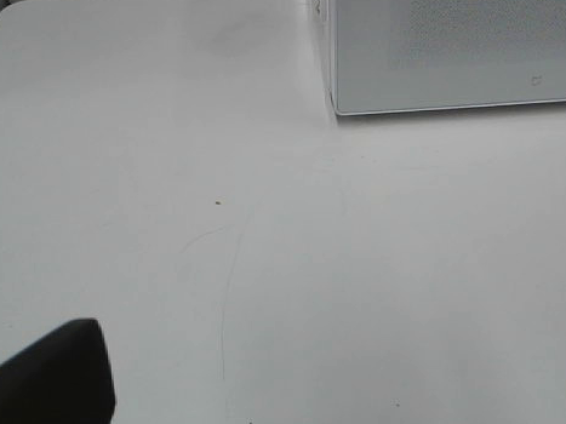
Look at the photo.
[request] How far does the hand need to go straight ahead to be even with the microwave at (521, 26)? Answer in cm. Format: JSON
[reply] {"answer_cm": 39.6}
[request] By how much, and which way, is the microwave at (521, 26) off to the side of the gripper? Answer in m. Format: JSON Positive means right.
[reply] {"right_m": 0.142}
